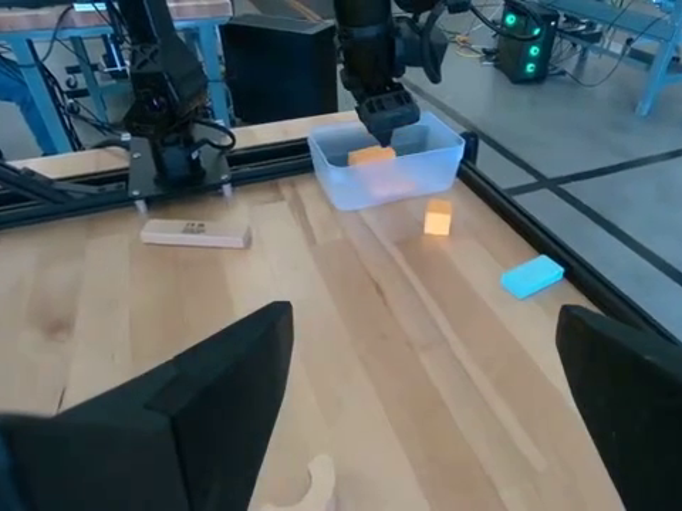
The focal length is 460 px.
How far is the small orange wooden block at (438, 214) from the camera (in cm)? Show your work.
Real size ~ 4.2 cm
Edge pixels: (438, 199), (438, 234)
Size in pixels = 234 - 199 = 35 px
Distance = focal length * real size / size in pixels = 460 * 4.2 / 35 = 55.2 cm
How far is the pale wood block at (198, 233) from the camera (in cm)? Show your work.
Real size ~ 12.7 cm
Edge pixels: (142, 230), (250, 236)
Size in pixels = sqrt((250 - 142)**2 + (236 - 230)**2) = 108 px
Distance = focal length * real size / size in pixels = 460 * 12.7 / 108 = 54.1 cm
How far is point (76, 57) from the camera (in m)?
2.092
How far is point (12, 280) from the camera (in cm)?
48.4
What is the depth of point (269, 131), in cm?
76.2
